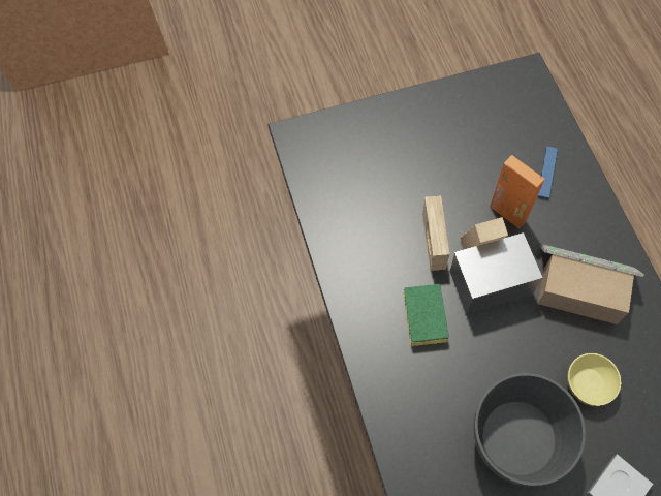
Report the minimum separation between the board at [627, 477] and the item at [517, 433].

about 0.057 meters

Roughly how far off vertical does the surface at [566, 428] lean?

about 16°

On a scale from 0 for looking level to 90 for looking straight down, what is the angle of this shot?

about 65°

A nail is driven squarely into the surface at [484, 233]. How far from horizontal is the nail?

about 74°

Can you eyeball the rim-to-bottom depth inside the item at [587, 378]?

about 0.030 meters

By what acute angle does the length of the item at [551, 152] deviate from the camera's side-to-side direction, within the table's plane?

about 74°

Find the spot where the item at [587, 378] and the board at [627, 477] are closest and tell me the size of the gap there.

about 0.073 meters

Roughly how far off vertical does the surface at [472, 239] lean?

about 0°

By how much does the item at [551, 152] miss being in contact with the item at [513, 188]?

about 0.051 meters

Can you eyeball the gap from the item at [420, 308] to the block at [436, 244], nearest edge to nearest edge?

about 0.034 meters

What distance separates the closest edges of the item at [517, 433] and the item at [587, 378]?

about 0.031 meters

